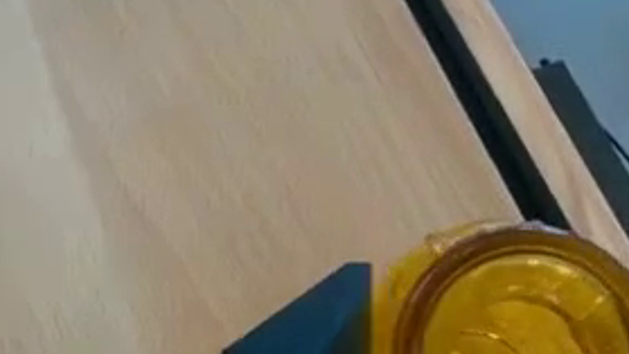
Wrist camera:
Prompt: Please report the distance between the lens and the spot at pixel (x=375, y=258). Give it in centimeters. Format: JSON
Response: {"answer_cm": 20.8}

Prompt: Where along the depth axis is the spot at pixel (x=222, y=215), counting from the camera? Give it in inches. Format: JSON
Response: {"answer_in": 8.5}

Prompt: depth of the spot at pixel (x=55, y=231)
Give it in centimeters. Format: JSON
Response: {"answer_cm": 21.7}

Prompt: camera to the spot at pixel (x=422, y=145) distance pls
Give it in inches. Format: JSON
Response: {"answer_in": 8.7}

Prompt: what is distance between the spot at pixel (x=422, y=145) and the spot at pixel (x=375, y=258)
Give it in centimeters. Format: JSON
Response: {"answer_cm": 3.8}

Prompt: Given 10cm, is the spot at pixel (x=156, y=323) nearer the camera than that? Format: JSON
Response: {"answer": false}

